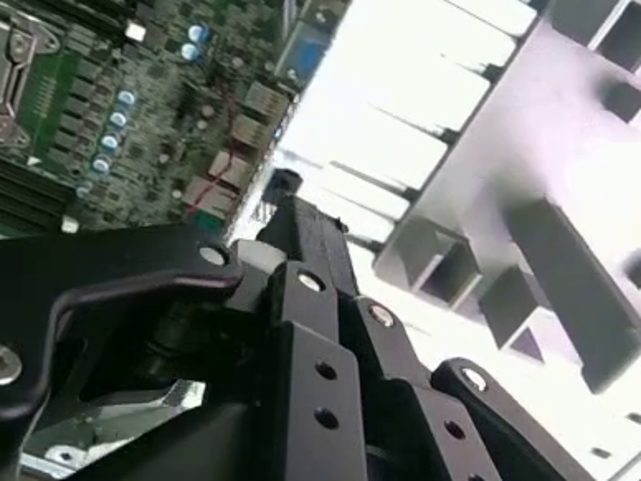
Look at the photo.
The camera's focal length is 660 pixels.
| the surface at column 593, row 276 vs the surface at column 0, row 298 closest | The surface at column 0, row 298 |
| true distance the surface at column 63, row 40 to the surface at column 379, row 111 | 16.8cm |
| the surface at column 379, row 111 depth beyond the surface at column 194, row 38 | 5.0cm |
